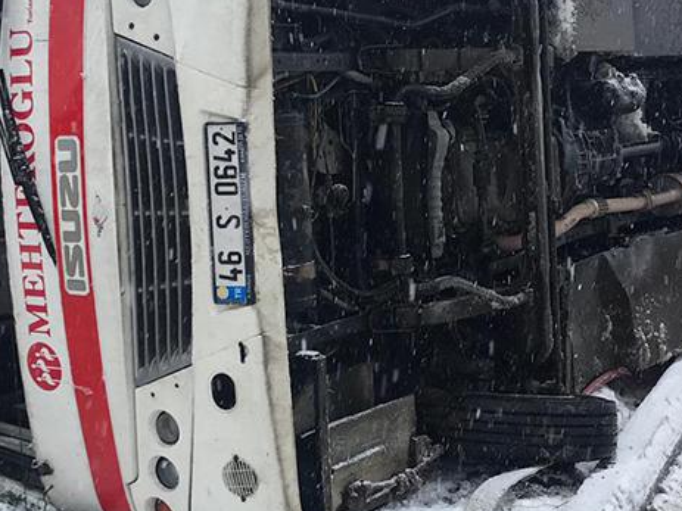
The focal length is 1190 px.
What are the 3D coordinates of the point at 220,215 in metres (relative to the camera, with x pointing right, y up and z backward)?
(-0.34, 0.11, -3.38)

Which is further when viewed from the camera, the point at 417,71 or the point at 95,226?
the point at 417,71

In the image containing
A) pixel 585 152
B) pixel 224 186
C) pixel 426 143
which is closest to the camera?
pixel 224 186

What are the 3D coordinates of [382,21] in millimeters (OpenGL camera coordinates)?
(144, 818, -4124)

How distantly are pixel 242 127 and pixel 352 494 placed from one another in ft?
3.99

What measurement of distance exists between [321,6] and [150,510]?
5.68 ft

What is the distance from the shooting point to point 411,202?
4.14 meters

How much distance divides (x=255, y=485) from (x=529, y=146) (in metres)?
1.63

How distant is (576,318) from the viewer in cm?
463

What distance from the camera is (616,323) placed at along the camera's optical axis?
16.7 feet

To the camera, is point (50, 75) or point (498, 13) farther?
point (498, 13)

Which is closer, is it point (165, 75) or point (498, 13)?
point (165, 75)

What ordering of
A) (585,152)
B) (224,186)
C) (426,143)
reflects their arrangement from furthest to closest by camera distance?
1. (585,152)
2. (426,143)
3. (224,186)

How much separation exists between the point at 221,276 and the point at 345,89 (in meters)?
0.97

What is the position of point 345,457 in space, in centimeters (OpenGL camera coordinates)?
(1, -63, -377)

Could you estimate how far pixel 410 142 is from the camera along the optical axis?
4.12m

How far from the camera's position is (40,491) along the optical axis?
4.00 meters

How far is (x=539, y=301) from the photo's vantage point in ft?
14.4

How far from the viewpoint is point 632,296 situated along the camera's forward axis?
519 cm

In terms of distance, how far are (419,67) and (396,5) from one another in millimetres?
320

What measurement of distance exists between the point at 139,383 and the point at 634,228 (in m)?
3.27

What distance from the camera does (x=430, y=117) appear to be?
4072 mm

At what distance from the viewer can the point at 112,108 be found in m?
3.45
